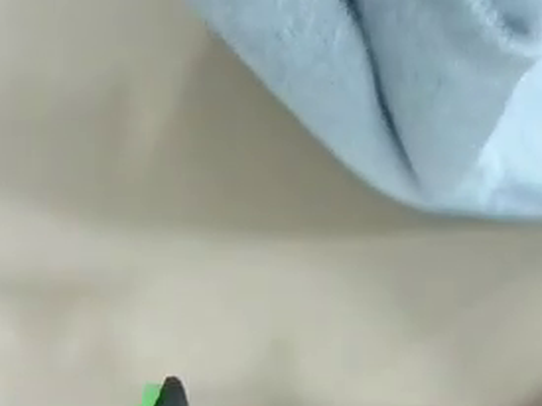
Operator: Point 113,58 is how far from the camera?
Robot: I'd say 34.3 centimetres.
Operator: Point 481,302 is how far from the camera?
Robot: I'd say 39.5 centimetres.
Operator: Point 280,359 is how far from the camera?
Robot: I'd say 35.2 centimetres.
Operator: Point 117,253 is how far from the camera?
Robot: I'd say 33.3 centimetres.
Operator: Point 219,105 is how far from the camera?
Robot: I'd say 35.8 centimetres.
